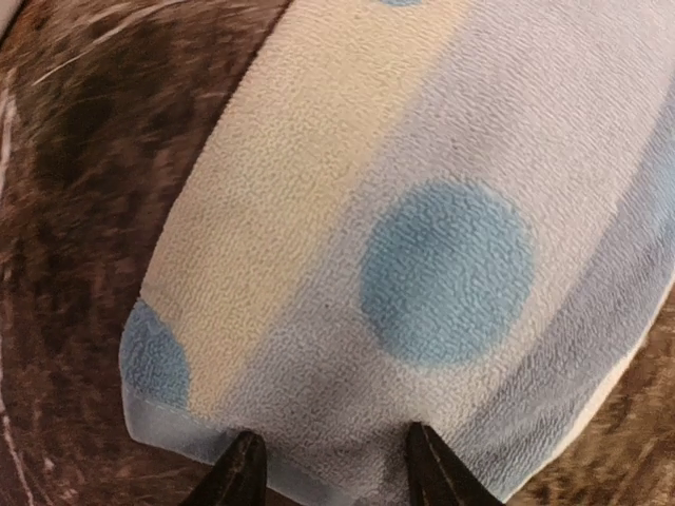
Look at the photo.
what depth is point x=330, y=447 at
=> 9.7 cm
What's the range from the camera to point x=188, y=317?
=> 9.7 cm
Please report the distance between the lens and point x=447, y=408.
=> 9.1 cm
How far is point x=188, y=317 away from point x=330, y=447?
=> 5.6 cm
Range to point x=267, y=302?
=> 9.4 cm
